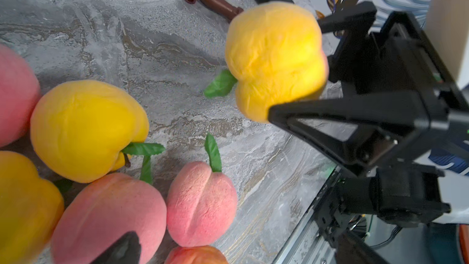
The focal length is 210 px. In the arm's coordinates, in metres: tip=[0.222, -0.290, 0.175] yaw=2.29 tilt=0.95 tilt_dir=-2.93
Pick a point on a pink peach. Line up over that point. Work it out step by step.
Pink peach: at (105, 217)
Going straight down, the gripper lands at: (168, 222)
Gap right in the image ≈ -0.050 m
Gap up in the image ≈ 0.007 m
Image right, in the arm's axes = (cos(yaw), sin(yaw)) = (cos(2.29), sin(2.29)) = (-0.659, 0.752)
Image up, in the arm's axes = (-sin(yaw), cos(yaw)) = (-0.752, -0.659)
Move = gap right × image right + gap up × image up = -0.050 × (-0.659, 0.752) + 0.007 × (-0.752, -0.659) = (0.028, -0.042) m
Target = tip + move = (0.222, -0.290) + (0.028, -0.042) = (0.250, -0.332) m
Distance to move = √(0.028² + (-0.042)²) = 0.050 m
Already lined up (within 0.02 m)? 0.050 ≥ 0.02, so no
